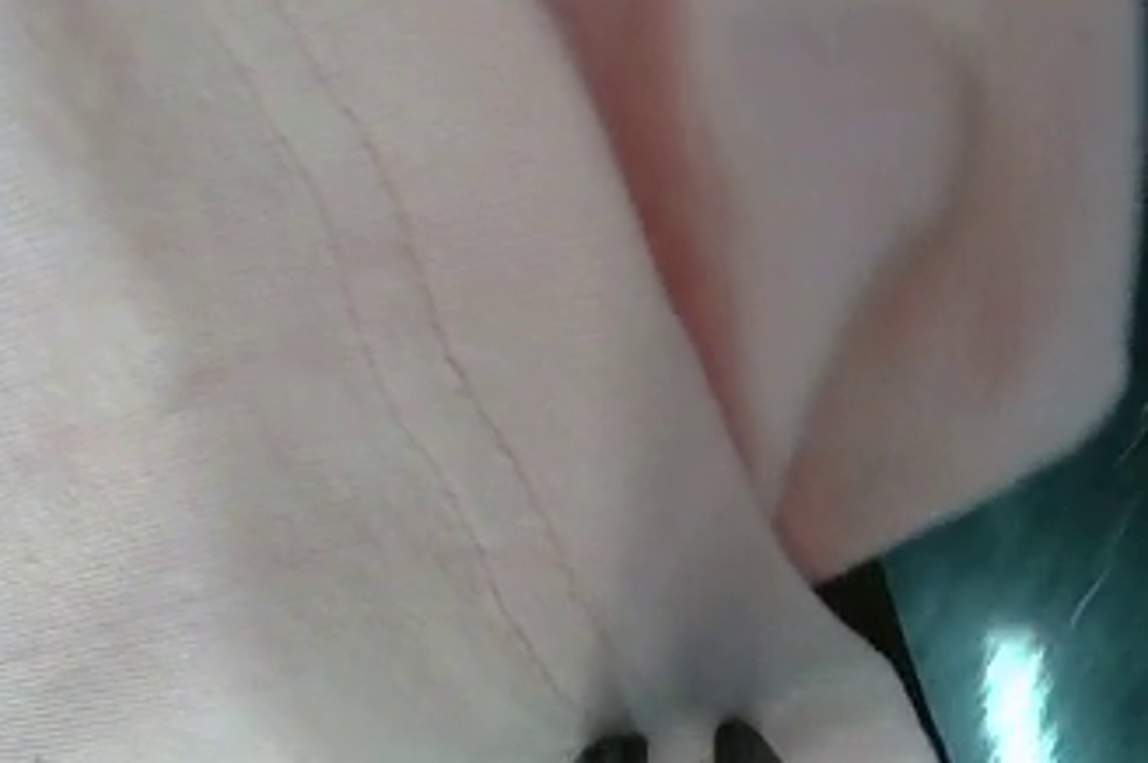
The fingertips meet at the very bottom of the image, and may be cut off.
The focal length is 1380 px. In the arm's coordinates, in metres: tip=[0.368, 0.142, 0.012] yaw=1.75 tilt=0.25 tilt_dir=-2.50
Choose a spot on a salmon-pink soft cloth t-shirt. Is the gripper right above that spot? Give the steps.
Salmon-pink soft cloth t-shirt: pixel (551, 166)
Spot straight below the gripper: (676, 760)
Gap right in the picture: about -0.009 m
Gap up in the picture: about 0.067 m
Picture right, in the arm's axes = (cos(yaw), sin(yaw)) = (cos(1.75), sin(1.75)) = (-0.178, 0.984)
Picture up, in the arm's axes = (-sin(yaw), cos(yaw)) = (-0.984, -0.178)
Move = gap right * picture right + gap up * picture up = -0.009 * (-0.178, 0.984) + 0.067 * (-0.984, -0.178) = (-0.064, -0.021) m
Goal = tip + move = (0.368, 0.142) + (-0.064, -0.021) = (0.304, 0.121) m
Length of the move = sqrt((-0.064)^2 + (-0.021)^2) = 0.067 m
Lined up (within 0.02 m)? 0.067 >= 0.02, so no
